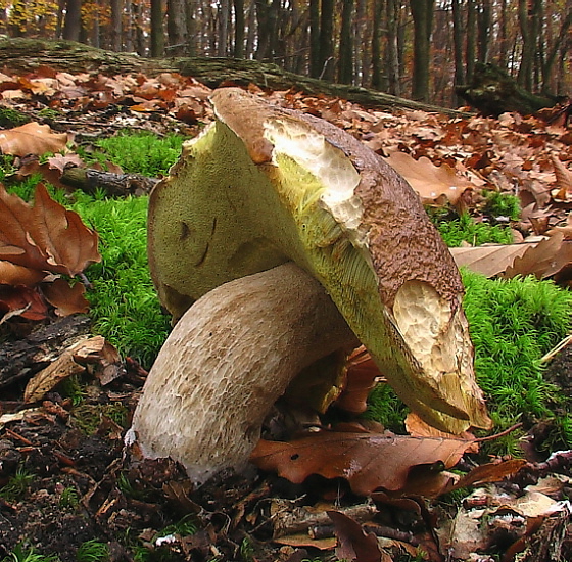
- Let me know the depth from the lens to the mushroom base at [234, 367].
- 38 cm.
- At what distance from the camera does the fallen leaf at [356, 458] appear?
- 39 cm.
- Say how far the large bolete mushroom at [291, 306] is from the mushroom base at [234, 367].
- 3 cm.
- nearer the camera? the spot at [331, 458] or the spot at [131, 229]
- The spot at [331, 458].
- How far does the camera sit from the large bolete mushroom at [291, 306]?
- 38 cm.
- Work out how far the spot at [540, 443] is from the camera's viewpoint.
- 43 cm.
